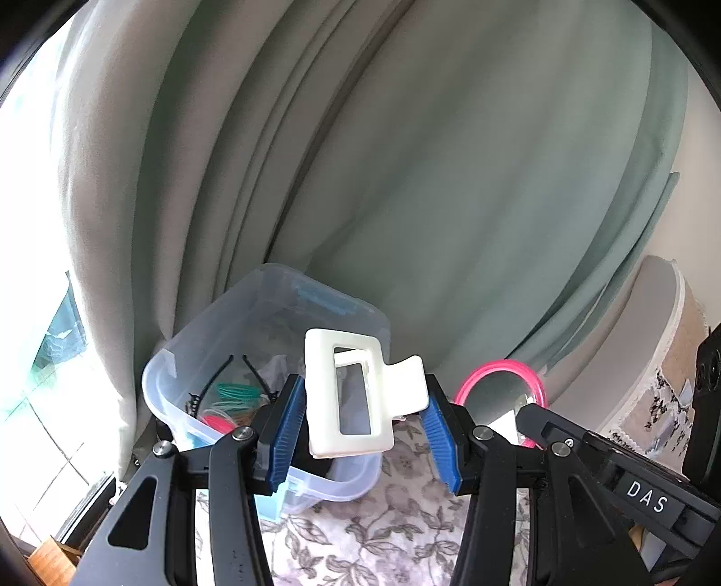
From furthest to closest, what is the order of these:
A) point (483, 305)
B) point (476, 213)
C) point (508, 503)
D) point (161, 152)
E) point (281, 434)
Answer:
point (483, 305)
point (476, 213)
point (161, 152)
point (281, 434)
point (508, 503)

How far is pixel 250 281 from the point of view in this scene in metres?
0.373

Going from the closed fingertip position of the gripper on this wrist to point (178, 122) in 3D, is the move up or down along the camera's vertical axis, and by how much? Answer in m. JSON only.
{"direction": "up", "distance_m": 0.175}

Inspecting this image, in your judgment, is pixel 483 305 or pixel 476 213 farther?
pixel 483 305

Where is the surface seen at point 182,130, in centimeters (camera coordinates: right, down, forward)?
(-13.7, -13.7, 14.9)

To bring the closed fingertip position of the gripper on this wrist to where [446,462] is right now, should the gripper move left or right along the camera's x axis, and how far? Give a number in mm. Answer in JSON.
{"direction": "right", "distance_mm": 28}

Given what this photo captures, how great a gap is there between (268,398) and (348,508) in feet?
0.640

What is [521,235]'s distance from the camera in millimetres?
372

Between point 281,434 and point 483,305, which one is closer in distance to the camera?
point 281,434

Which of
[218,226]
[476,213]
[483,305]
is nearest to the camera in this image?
[218,226]

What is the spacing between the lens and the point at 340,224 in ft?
1.371

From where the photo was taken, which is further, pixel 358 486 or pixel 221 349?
pixel 221 349

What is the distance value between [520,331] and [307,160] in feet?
1.482

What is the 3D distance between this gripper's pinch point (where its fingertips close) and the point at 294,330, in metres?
0.338

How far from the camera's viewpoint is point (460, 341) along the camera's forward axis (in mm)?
481

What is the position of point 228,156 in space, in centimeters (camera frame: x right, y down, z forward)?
(-14.1, -16.2, 24.2)

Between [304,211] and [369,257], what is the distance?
125 millimetres

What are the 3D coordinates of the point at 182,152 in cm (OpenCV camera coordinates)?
(-14.2, -12.4, 16.4)

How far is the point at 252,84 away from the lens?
19.3 centimetres

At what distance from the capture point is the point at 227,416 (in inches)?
12.15

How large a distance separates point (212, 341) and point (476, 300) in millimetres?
410

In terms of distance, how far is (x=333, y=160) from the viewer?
35.7 centimetres

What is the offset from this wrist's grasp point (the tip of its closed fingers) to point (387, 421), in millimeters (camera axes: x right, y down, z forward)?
(13, 15, -17)

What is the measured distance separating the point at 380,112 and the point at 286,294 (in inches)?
11.96

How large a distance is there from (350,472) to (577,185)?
50.0cm

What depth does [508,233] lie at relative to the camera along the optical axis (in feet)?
1.237

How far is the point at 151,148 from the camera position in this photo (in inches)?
5.62
